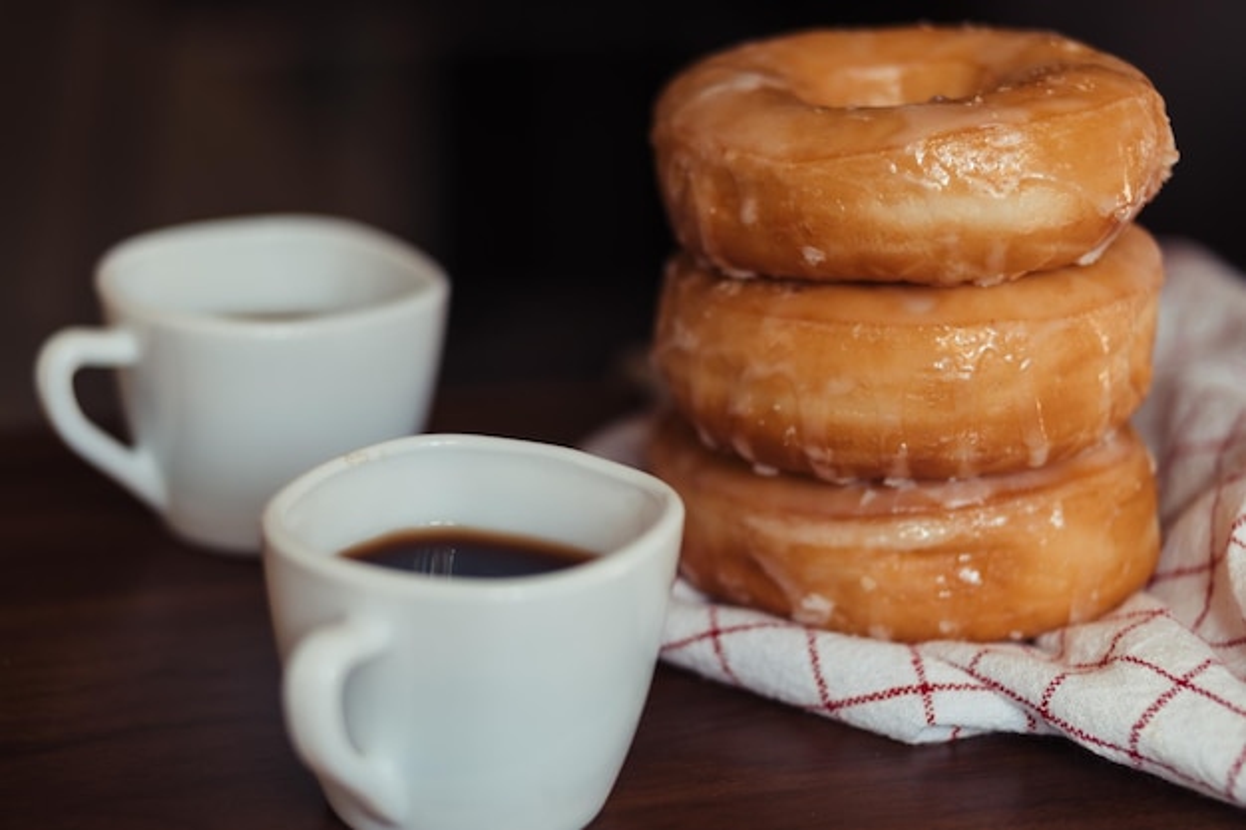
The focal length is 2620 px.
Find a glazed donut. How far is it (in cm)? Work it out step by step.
Location: (906, 154)
Opposite edges: (655, 158), (1173, 146)
Span in pixels = √((1173 − 655)² + (158 − 146)²) = 518 px
Actual span ≈ 9.5 cm
Depth = focal length × actual span / span in pixels = 2620 × 9.5 / 518 = 48.1 cm
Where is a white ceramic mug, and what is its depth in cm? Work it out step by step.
Location: (247, 363)
Opposite edges: (60, 434), (446, 287)
Span in pixels = √((446 − 60)² + (434 − 287)²) = 413 px
Actual span ≈ 8.7 cm
Depth = focal length × actual span / span in pixels = 2620 × 8.7 / 413 = 55.2 cm
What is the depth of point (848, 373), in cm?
48.0
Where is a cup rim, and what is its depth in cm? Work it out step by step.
Location: (468, 588)
Opposite edges: (261, 524), (683, 516)
Span in pixels = √((683 − 261)² + (524 − 516)²) = 422 px
Actual span ≈ 6.9 cm
Depth = focal length × actual span / span in pixels = 2620 × 6.9 / 422 = 42.8 cm
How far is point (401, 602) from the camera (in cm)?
41.7
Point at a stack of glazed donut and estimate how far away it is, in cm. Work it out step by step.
Location: (910, 325)
Opposite edges: (898, 32), (922, 635)
Span in pixels = √((922 − 898)² + (635 − 32)²) = 603 px
Actual span ≈ 11.3 cm
Depth = focal length × actual span / span in pixels = 2620 × 11.3 / 603 = 49.1 cm
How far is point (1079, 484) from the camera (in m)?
0.499
